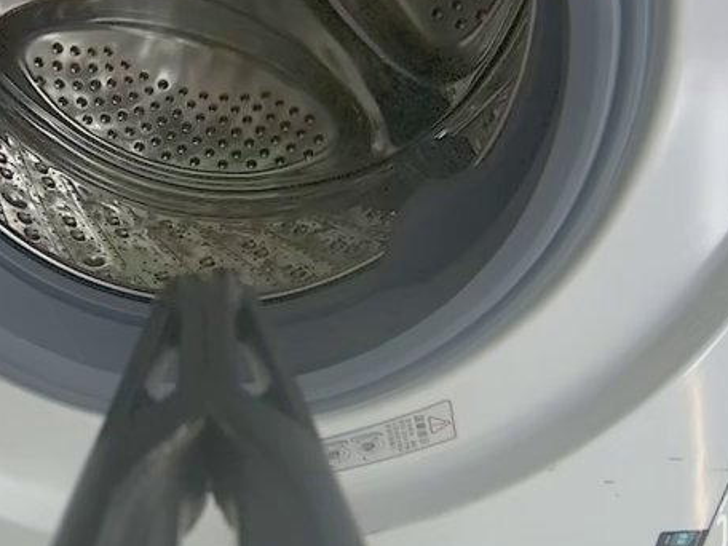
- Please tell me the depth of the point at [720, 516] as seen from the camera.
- Somewhere near 43.1 centimetres.
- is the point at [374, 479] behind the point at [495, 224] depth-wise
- yes
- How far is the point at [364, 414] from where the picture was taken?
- About 39.8 centimetres from the camera.
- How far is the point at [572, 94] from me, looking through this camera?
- Maybe 31.0 centimetres.
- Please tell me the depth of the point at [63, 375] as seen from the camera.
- Estimated at 36.7 centimetres.
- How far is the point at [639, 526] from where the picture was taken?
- 42.9 centimetres from the camera.
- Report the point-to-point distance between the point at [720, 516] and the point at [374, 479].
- About 17.2 centimetres apart.
